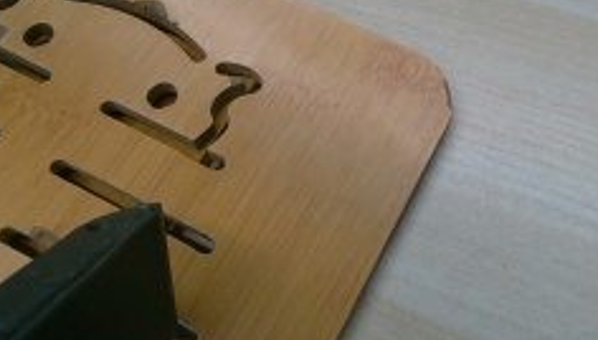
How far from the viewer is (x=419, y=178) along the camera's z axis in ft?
0.36

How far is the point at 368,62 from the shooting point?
12.1 cm

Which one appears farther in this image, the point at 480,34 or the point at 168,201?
the point at 480,34

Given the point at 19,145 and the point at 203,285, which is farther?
the point at 19,145

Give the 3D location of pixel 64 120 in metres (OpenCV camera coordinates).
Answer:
(-0.046, -0.010, 0.120)

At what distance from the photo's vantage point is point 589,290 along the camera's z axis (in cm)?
9.5

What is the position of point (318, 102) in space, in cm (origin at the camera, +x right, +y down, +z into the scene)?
(0.4, -1.4, 11.8)

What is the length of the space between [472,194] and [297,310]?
0.04m

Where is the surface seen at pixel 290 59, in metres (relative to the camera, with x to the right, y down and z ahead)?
(-0.001, -0.024, 0.123)

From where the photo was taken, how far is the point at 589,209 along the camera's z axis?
4.03 inches

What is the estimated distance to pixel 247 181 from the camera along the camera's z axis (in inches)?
3.92

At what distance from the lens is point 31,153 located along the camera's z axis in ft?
0.39

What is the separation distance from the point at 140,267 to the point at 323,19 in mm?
75

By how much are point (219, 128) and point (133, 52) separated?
2.7 centimetres

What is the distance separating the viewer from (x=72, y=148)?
11.7 centimetres

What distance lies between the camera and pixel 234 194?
0.10m

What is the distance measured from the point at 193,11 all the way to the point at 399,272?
2.92 inches

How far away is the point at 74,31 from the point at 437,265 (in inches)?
3.63

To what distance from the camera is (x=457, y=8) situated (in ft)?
0.44
